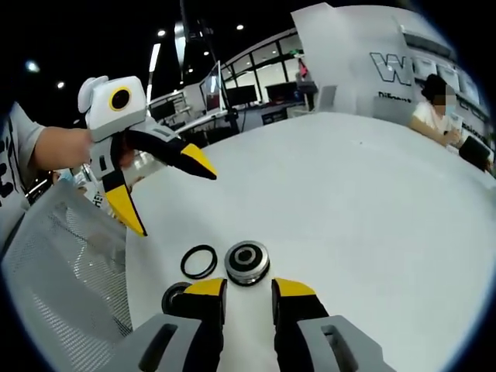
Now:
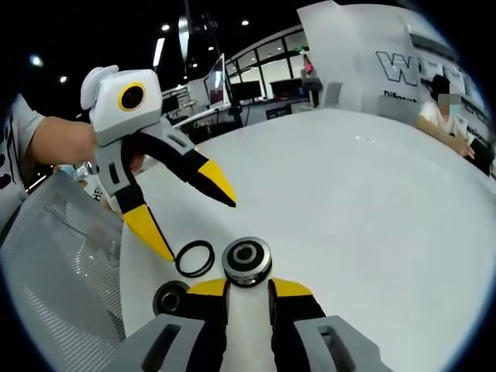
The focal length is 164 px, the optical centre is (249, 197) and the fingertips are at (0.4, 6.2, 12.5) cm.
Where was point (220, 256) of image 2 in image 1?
[222, 258]
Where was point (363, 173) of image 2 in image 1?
[356, 177]
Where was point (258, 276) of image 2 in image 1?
[257, 276]
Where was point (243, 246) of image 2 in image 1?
[244, 249]
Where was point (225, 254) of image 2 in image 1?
[227, 257]
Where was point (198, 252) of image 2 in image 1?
[202, 255]
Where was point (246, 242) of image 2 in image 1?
[246, 246]
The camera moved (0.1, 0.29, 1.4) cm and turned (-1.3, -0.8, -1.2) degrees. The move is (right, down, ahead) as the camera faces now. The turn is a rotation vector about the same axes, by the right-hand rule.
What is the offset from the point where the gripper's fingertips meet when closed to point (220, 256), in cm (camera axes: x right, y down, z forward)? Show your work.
Match in image 1: (222, 258)
Lens distortion: small
Corrected for the turn = (222, 258) rotated by (1.3, 0.8, 1.2) degrees = (223, 253)
Shift in x = 223 - 220 = 3 px, too small to triangulate
Depth by eye ≈ 15.4 cm
Right of the camera ≈ -2.9 cm
Down from the camera ≈ 5.8 cm
From the fingertips = (right, down, depth) - fingertips = (-2.9, 5.8, 15.4) - (0.4, 6.2, 12.5) = (-3.3, -0.4, 2.9) cm
Is that point where the fingertips would close? no
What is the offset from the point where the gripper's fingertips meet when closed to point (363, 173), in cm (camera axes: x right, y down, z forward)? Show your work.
Match in image 1: (356, 177)
Lens distortion: too large to triangulate
Depth by eye ≈ 22.0 cm
Right of the camera ≈ 18.6 cm
Down from the camera ≈ -4.0 cm
From the fingertips = (right, down, depth) - fingertips = (18.6, -4.0, 22.0) - (0.4, 6.2, 12.5) = (18.2, -10.2, 9.5) cm
Is that point where the fingertips would close? no
